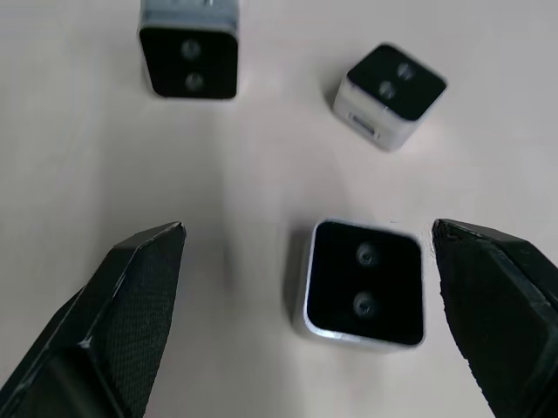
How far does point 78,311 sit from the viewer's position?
60mm

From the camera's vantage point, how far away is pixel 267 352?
126 mm

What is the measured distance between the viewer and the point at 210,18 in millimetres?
150

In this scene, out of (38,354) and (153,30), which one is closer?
(38,354)

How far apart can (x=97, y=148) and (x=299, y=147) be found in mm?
95

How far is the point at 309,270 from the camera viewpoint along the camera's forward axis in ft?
0.430

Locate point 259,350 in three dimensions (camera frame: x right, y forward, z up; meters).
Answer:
(-0.005, 0.126, -0.053)

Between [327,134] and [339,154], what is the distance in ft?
0.043

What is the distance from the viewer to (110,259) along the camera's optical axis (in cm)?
7.0

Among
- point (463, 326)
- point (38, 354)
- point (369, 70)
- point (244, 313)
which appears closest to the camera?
point (38, 354)

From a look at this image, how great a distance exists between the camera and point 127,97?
0.559ft

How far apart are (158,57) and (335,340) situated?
0.142 meters

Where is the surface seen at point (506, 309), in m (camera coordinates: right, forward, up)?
(0.045, 0.066, -0.020)

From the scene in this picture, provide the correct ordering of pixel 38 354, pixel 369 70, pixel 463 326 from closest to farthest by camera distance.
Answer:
pixel 38 354
pixel 463 326
pixel 369 70

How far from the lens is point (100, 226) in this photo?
0.455ft

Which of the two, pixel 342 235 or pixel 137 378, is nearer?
pixel 137 378

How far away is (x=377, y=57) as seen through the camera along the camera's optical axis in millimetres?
176

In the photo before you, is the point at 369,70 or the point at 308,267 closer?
the point at 308,267

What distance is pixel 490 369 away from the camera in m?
0.071

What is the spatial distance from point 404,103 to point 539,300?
126 mm

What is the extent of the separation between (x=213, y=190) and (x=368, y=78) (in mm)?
94

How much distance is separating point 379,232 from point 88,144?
0.134 meters

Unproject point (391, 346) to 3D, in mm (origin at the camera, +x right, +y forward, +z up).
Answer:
(42, 121, -49)
